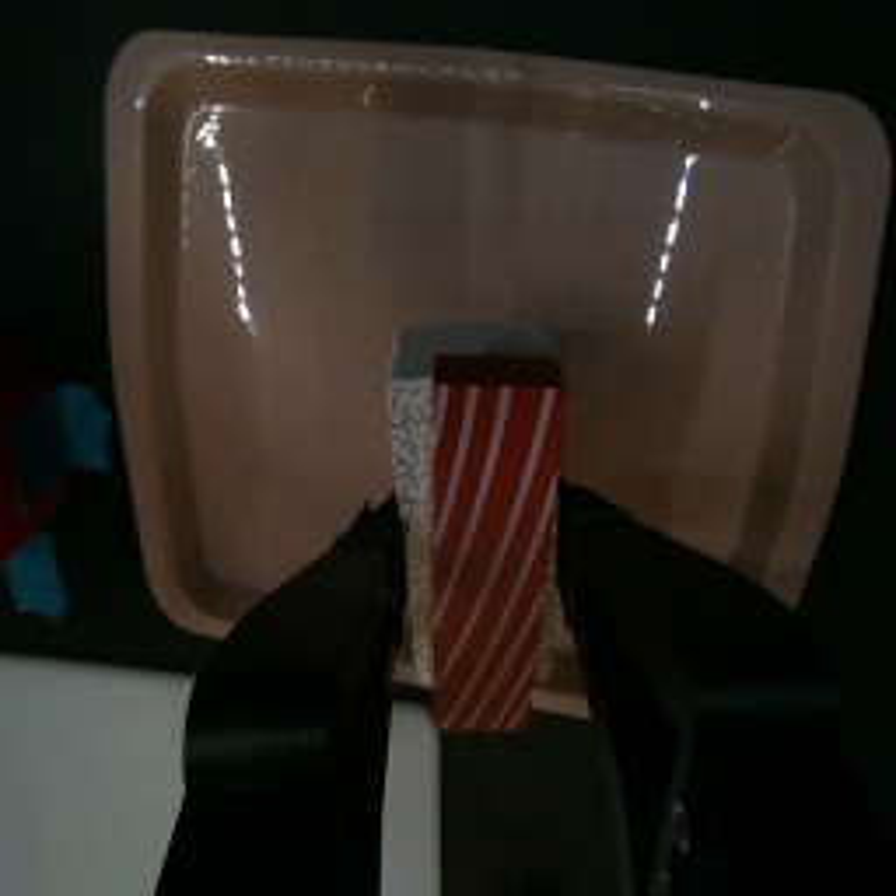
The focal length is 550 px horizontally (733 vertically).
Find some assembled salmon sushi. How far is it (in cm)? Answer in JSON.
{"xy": [495, 526], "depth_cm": 12.0}
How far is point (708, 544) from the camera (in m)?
0.174
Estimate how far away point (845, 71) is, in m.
0.139
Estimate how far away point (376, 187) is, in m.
0.163
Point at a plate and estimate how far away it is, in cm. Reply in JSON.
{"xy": [246, 316], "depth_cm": 17.9}
